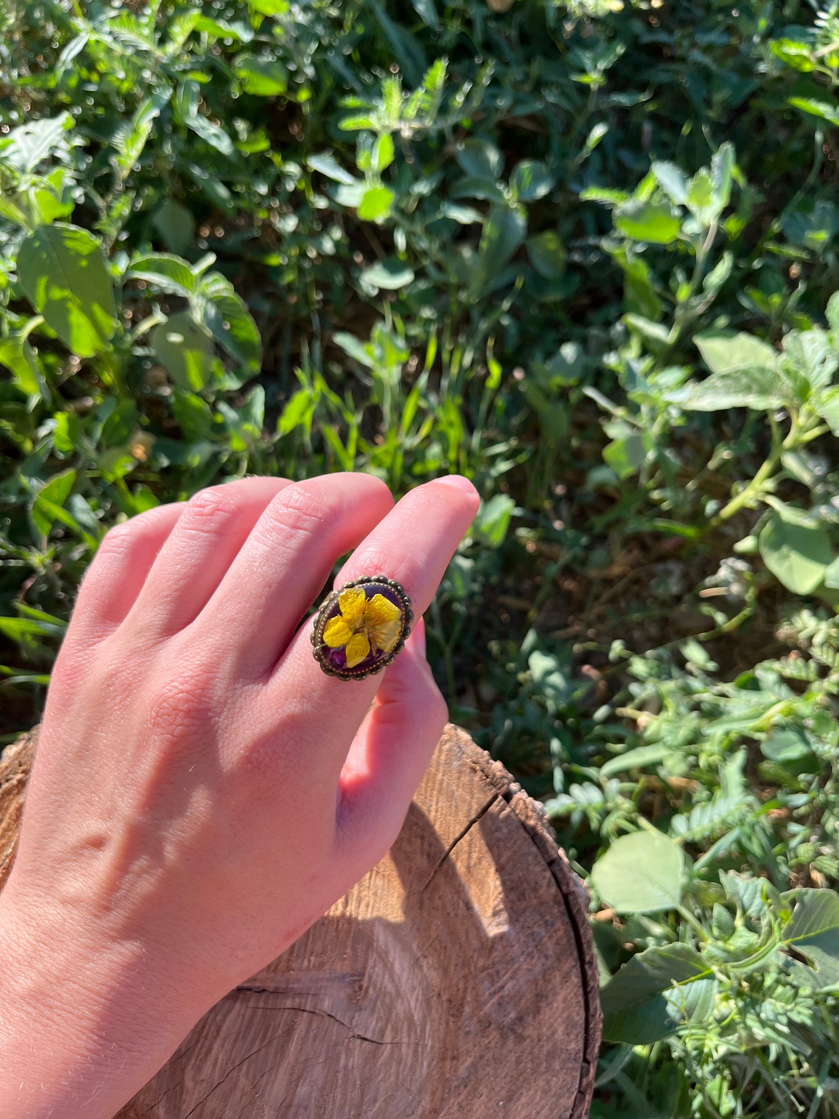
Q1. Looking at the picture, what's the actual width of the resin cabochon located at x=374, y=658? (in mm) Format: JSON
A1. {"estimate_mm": 19}

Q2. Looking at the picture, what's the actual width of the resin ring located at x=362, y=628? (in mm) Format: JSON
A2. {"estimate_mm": 20}

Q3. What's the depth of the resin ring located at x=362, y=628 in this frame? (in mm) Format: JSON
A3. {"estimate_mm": 223}

